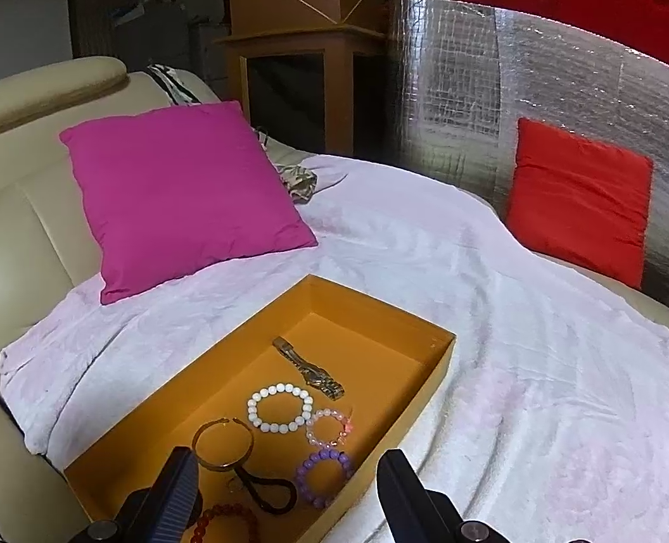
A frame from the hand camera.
Determine whether the surface at [398, 519] is positioned farther from the camera than the red cushion at pixel [579, 201].
[A] Yes
[B] No

B

how far away is the surface at [533, 376] from the camera in this shot
[A] 42.6 cm
[B] 82.3 cm
[C] 159.2 cm
[D] 307.7 cm

A

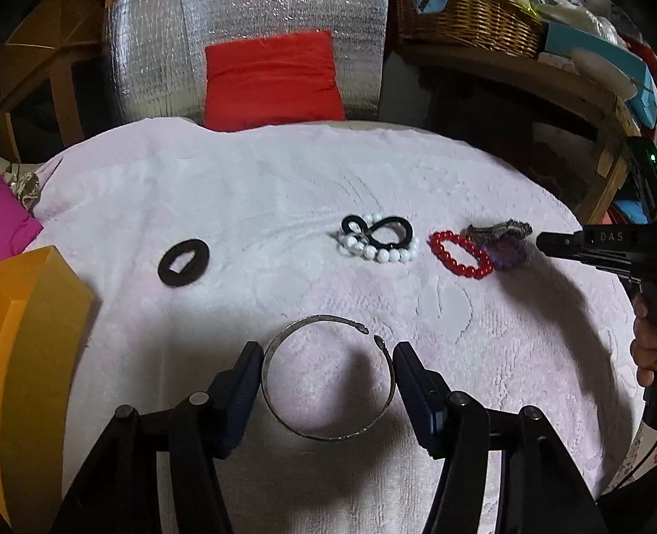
Determine whether the red cushion at pixel [274, 80] is positioned farther from the camera than the surface at [323, 165].
[A] Yes
[B] No

A

how far away is the surface at [160, 214] from the camera in this shot
[A] 25.1 cm
[B] 39.2 cm
[C] 16.0 cm

A

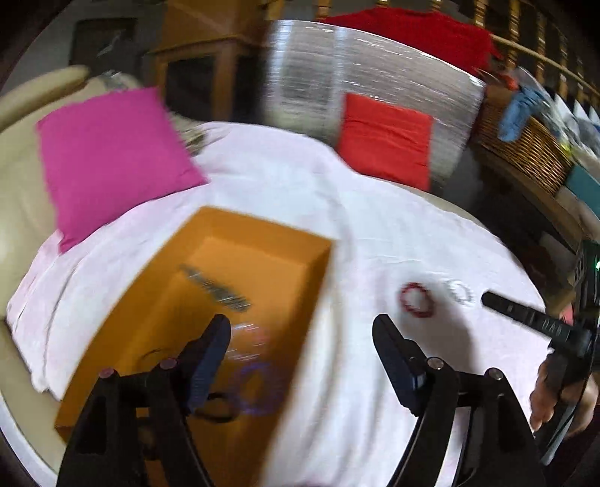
Determine whether the pale pink cloth at pixel [375, 232] is positioned farther from the camera than the red cushion at pixel [386, 139].
[A] No
[B] Yes

A

how far away is the silvery wrapped panel at pixel [308, 75] from the camera in this shot
[A] 16.5 cm
[B] 35.9 cm
[C] 78.1 cm

C

